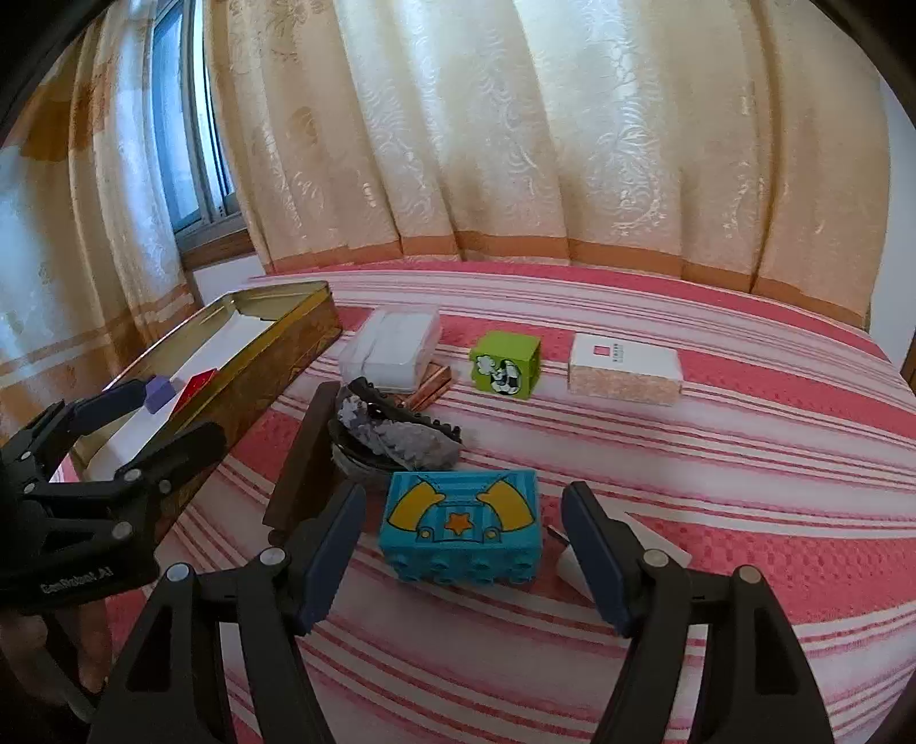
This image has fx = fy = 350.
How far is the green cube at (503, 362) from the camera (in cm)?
23.1
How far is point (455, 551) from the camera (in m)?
0.12
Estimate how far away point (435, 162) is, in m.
0.40
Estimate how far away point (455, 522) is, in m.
0.13
